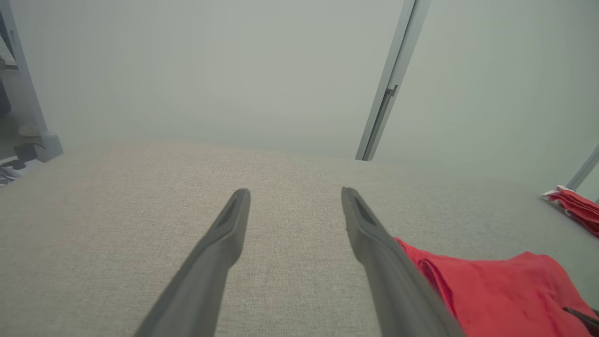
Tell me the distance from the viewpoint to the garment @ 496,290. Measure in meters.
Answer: ~0.199 m
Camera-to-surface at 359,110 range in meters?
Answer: ~0.715 m
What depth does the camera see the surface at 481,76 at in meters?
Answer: ~0.697 m
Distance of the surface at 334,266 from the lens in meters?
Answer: ~0.226 m
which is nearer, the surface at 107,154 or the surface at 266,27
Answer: The surface at 107,154
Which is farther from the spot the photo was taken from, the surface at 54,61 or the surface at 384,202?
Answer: The surface at 54,61
